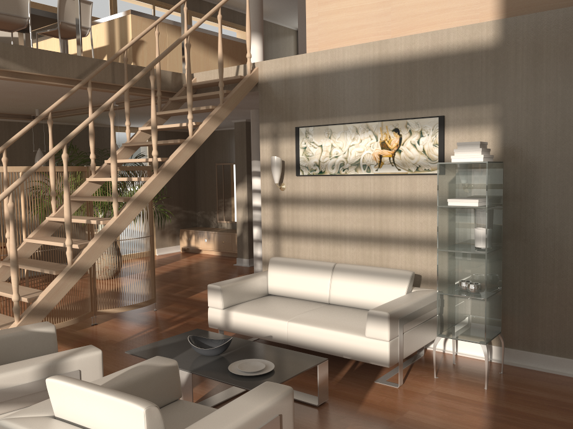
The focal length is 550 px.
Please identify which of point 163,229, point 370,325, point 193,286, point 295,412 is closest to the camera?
point 295,412

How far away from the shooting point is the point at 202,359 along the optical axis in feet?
12.2

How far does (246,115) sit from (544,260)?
5.14m

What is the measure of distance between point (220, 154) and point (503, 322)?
24.0 ft

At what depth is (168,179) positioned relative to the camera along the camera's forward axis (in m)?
4.83

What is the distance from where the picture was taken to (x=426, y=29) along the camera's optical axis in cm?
481

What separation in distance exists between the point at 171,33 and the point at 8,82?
2649 mm

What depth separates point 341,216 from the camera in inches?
207

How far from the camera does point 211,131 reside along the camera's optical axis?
17.2ft

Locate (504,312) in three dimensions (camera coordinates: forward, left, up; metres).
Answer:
(4.39, -1.73, -0.78)

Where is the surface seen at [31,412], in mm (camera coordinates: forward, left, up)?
(2281, 1057, -822)

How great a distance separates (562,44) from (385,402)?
285cm

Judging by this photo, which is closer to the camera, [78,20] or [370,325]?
[370,325]

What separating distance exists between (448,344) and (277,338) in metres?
1.48

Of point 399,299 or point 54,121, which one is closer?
point 399,299

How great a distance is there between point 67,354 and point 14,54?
10.0 ft

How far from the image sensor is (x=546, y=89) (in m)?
4.09

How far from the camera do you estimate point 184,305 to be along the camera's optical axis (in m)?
6.49

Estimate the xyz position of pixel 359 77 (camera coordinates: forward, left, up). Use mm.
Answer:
(5025, -669, 1256)

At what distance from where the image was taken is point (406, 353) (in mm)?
4010

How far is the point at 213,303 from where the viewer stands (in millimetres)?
4806

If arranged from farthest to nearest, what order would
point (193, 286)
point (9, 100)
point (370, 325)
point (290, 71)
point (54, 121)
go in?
1. point (54, 121)
2. point (193, 286)
3. point (9, 100)
4. point (290, 71)
5. point (370, 325)

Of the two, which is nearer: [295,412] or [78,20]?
[295,412]
